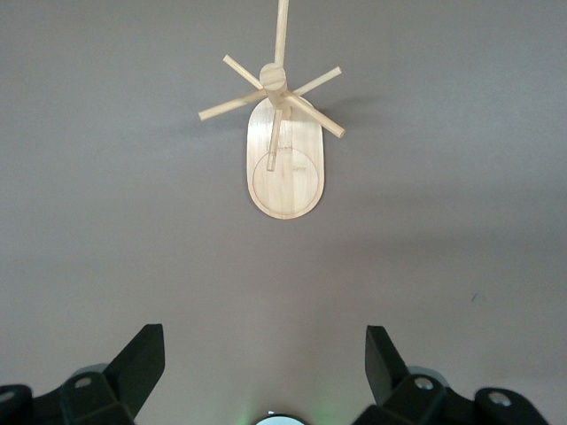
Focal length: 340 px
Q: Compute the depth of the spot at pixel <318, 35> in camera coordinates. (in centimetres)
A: approximately 58.2 cm
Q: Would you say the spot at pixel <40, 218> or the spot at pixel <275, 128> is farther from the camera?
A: the spot at pixel <40, 218>
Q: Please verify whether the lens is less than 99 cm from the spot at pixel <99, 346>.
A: yep
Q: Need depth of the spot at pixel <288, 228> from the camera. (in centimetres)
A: approximately 64.1 cm
